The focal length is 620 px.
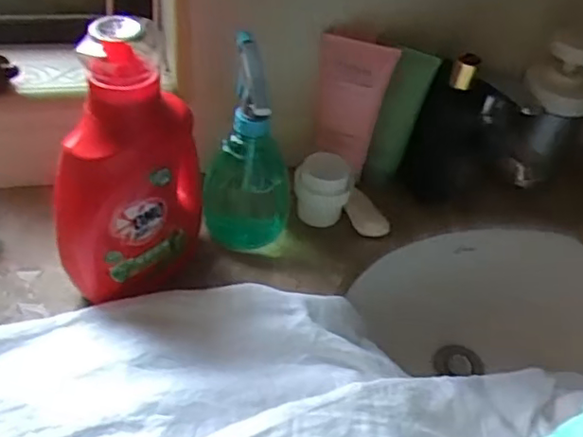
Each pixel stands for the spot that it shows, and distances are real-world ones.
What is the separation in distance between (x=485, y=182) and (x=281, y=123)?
23.9cm

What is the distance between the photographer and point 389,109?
64.4cm

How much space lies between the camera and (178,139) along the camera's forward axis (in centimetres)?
51.4

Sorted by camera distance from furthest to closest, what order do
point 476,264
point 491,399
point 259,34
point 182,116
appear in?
1. point 476,264
2. point 259,34
3. point 491,399
4. point 182,116

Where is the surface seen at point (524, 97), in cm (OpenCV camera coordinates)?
(25.7, -13.3, 68.7)

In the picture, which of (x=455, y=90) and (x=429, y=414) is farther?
(x=455, y=90)

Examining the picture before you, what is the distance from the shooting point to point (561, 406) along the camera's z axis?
60.3cm

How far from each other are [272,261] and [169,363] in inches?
6.29

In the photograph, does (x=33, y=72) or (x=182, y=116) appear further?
(x=33, y=72)

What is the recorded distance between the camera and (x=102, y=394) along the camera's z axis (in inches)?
18.08

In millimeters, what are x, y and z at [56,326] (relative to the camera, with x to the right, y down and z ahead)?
(-193, 89, 514)

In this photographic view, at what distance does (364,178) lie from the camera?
0.709m

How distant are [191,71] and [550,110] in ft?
1.235

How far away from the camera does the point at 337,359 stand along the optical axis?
1.748 ft

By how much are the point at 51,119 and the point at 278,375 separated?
33.4cm

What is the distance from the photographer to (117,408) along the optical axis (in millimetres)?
452

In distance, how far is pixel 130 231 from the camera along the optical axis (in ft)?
1.655

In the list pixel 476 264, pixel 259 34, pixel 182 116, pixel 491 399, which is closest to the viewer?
pixel 182 116

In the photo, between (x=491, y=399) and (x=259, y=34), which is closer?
(x=491, y=399)

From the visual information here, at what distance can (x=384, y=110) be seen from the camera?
64.6 centimetres

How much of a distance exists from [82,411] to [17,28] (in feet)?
1.384

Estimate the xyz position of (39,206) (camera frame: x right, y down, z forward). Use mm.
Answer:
(-259, -12, 643)
